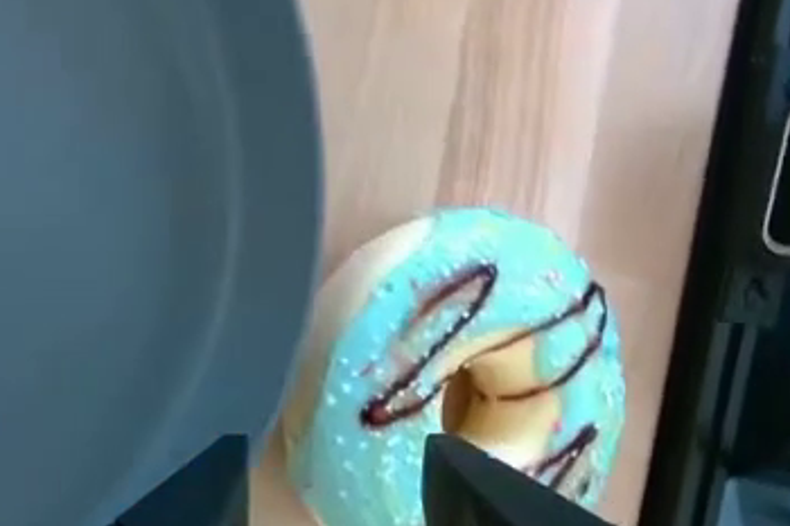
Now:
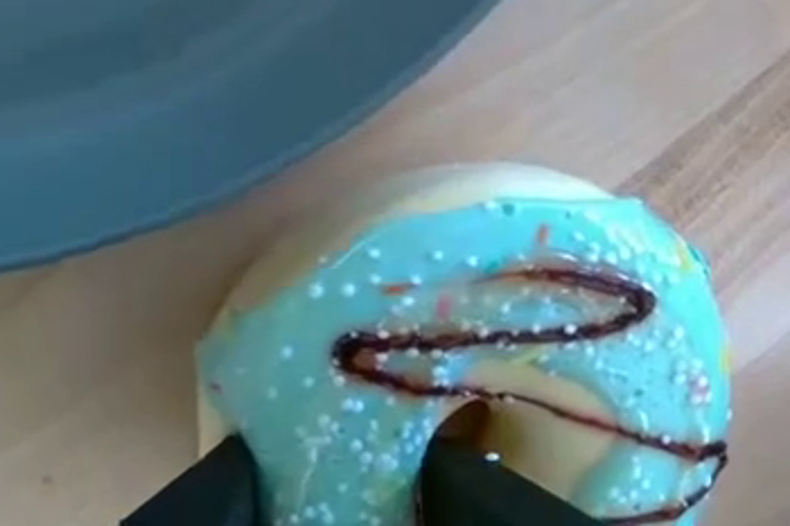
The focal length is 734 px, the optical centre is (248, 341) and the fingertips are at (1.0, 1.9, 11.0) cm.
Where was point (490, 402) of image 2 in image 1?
[459, 372]
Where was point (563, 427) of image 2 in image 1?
[504, 352]
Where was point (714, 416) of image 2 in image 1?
[574, 281]
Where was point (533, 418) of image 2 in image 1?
[486, 359]
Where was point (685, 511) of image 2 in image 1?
[602, 336]
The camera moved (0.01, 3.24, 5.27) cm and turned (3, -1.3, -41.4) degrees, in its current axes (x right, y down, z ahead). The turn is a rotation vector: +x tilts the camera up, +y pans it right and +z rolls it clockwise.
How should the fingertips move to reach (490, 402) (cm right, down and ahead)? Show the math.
Same point in image 1: (459, 372)
Lens distortion: small
With the camera's turn undone = (459, 372) rotated by (-3, 1.3, 41.4) degrees = (390, 547)
Disparity in y = 547 − 402 = 145 px
Pixels from centre = 547 − 341 = 206 px
Depth = (focal length × move down − pixels from centre × move ahead) / disparity = (734 × 3.24 − 206 × 5.27) / 145 = (2378.16 − 1085.62) / 145 = 1292.54 / 145 = 8.9 cm
Right of the camera = (x − centre x) × depth / focal length = (490 − 248) × 8.9 / 734 = 2.9 cm
Down from the camera = (y − centre y) × depth / focal length = (402 − 341) × 8.9 / 734 = 0.7 cm
From the fingertips = (right, down, depth) − fingertips = (2.9, 0.7, 8.9) − (1.0, 1.9, 11.0) = (1.9, -1.2, -2.1) cm
Would the fingertips close on that exact spot? maybe
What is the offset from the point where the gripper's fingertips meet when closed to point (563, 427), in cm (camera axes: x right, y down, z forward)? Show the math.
Same point in image 1: (504, 352)
Lens distortion: small
With the camera's turn undone = (504, 352) rotated by (-3, 1.3, 41.4) degrees = (438, 563)
Disparity in y = 563 − 427 = 136 px
Pixels from centre = 563 − 341 = 222 px
Depth = (focal length × move down − pixels from centre × move ahead) / disparity = (734 × 3.24 − 222 × 5.27) / 136 = (2378.16 − 1169.94) / 136 = 1208.22 / 136 = 8.9 cm
Right of the camera = (x − centre x) × depth / focal length = (563 − 248) × 8.9 / 734 = 3.8 cm
Down from the camera = (y − centre y) × depth / focal length = (427 − 341) × 8.9 / 734 = 1.0 cm
From the fingertips = (right, down, depth) − fingertips = (3.8, 1.0, 8.9) − (1.0, 1.9, 11.0) = (2.8, -0.9, -2.1) cm
Would the fingertips close on that exact spot? maybe
